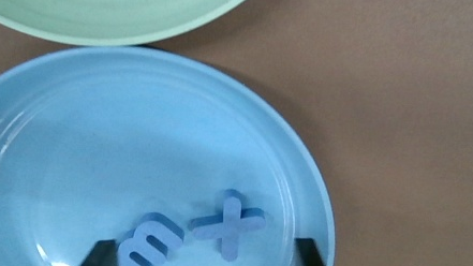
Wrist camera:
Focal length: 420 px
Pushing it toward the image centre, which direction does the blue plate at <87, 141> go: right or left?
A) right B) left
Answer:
A) right
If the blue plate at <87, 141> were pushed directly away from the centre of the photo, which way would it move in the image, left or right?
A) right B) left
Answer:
B) left
